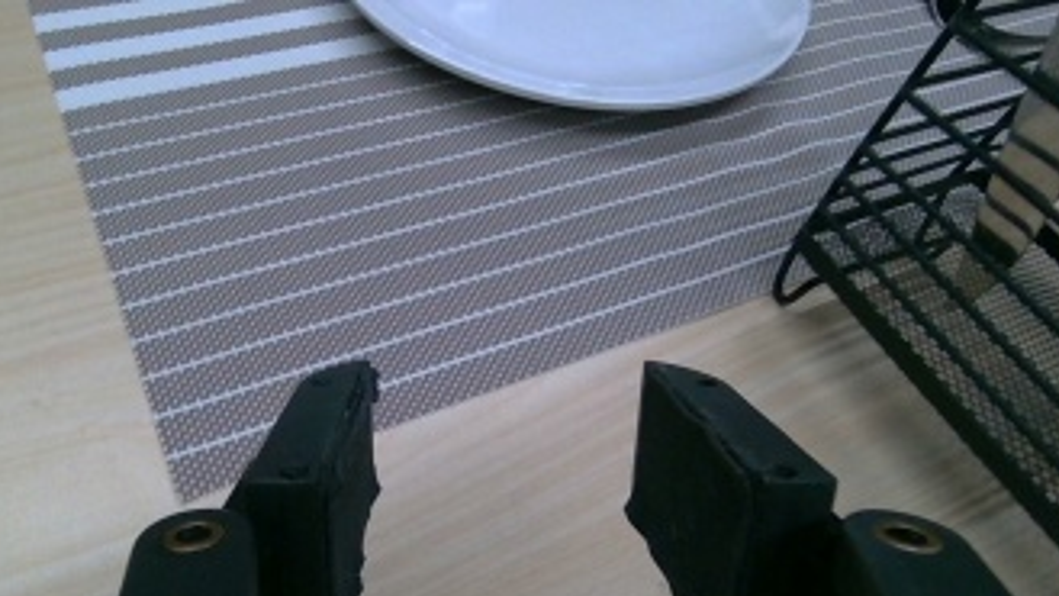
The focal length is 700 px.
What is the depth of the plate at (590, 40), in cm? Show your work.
True size ≈ 14.1 cm
Edges: (420, 56), (790, 56)
Size in the image = 790 - 420 = 370 px
Distance from the camera = focal length * true size / size in the image = 700 * 14.1 / 370 = 26.7 cm
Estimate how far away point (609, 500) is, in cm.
18.4
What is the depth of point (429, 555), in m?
0.172
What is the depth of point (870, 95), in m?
0.286
